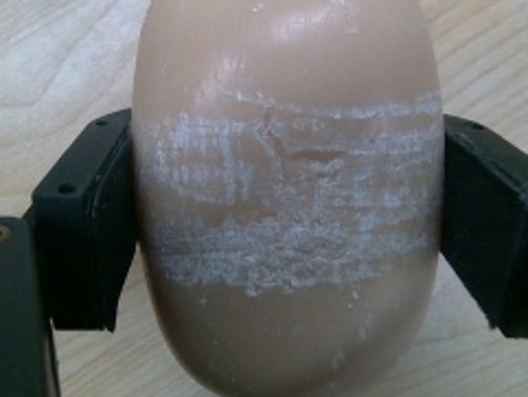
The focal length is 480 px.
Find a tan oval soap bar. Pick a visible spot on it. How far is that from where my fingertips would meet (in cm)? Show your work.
Where the fingertips would meet: pixel (277, 146), depth ≈ 11.2 cm
Tan oval soap bar: pixel (288, 128), depth ≈ 6.7 cm
Forward = object depth − fingertip depth = 6.7 − 11.2 = -4.5 cm
Right of the fingertips ≈ -0.2 cm
Down from the fingertips ≈ -0.3 cm
Total distance = √(forward² + right² + down²) = √((-4.5)² + (-0.2)² + (-0.3)²) = 4.5 cm
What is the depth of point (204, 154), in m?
0.069
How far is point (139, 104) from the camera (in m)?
0.077
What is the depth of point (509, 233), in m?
0.065
